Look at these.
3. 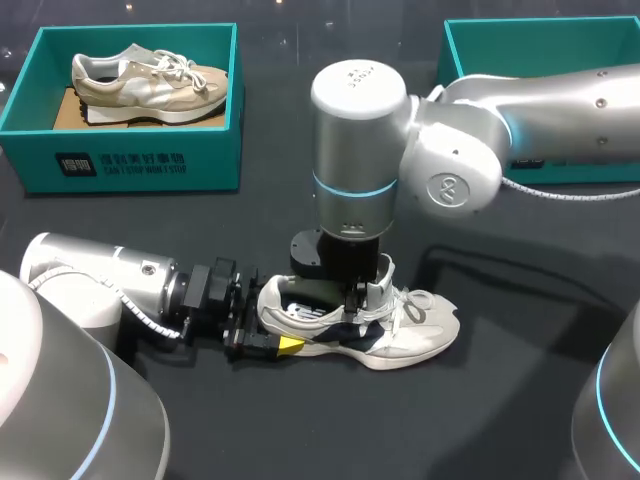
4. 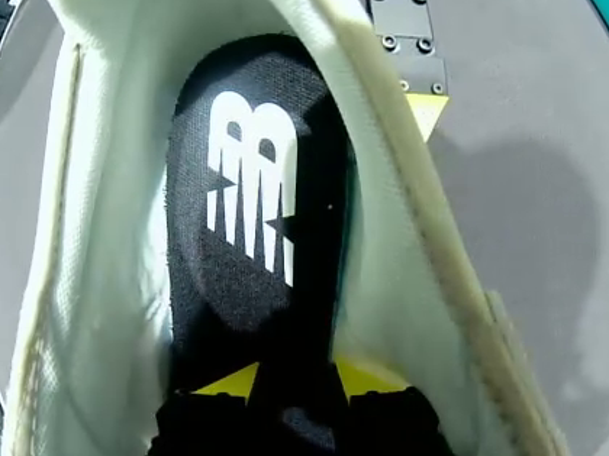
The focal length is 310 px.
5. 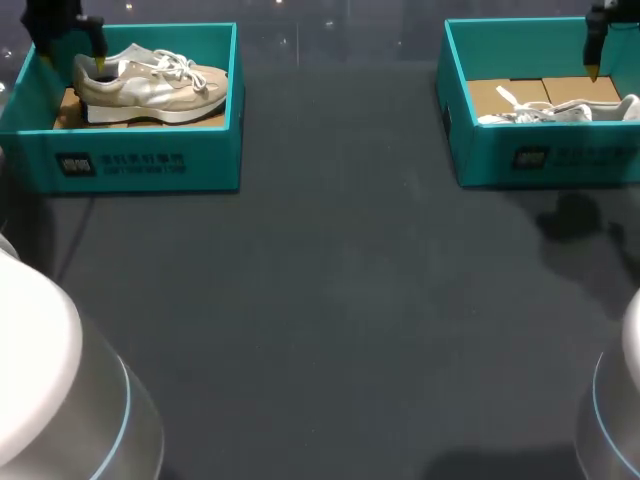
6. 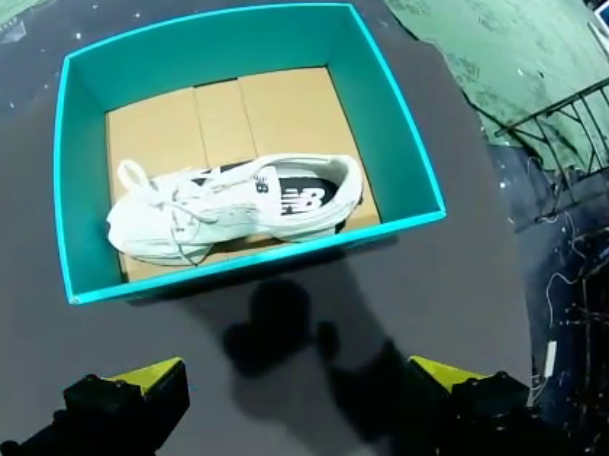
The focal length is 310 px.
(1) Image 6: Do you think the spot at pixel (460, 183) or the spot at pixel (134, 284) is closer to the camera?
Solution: the spot at pixel (134, 284)
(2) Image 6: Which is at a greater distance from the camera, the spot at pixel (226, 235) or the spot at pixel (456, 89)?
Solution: the spot at pixel (456, 89)
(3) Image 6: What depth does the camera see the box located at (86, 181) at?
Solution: 28.5 cm
